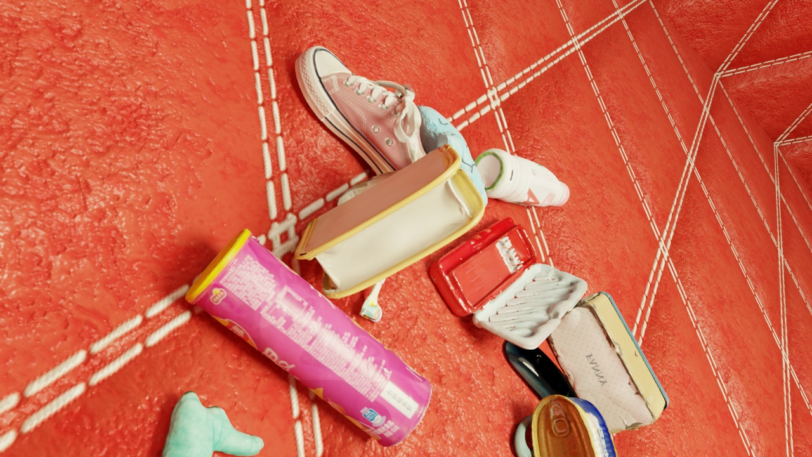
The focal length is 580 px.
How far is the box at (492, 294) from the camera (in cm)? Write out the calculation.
Opposite edges: (450, 250), (548, 335)
Physical size parallel to the image plane ~ 16.2 cm
Size in the image = sqrt((548 - 450)**2 + (335 - 250)**2) = 130 px
Depth = focal length * physical size / size in the image = 580 * 16.2 / 130 = 72.3 cm
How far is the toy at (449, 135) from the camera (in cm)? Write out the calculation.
Opposite edges: (418, 106), (486, 205)
Physical size parallel to the image plane ~ 15.1 cm
Size in the image = sqrt((486 - 418)**2 + (205 - 106)**2) = 120 px
Depth = focal length * physical size / size in the image = 580 * 15.1 / 120 = 73.0 cm
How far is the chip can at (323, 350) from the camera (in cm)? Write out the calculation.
Opposite edges: (212, 260), (413, 430)
Physical size parallel to the image plane ~ 21.9 cm
Size in the image = sqrt((413 - 212)**2 + (430 - 260)**2) = 263 px
Depth = focal length * physical size / size in the image = 580 * 21.9 / 263 = 48.3 cm
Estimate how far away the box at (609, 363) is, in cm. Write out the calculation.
Opposite edges: (580, 300), (651, 424)
Physical size parallel to the image plane ~ 18.3 cm
Size in the image = sqrt((651 - 580)**2 + (424 - 300)**2) = 143 px
Depth = focal length * physical size / size in the image = 580 * 18.3 / 143 = 74.2 cm
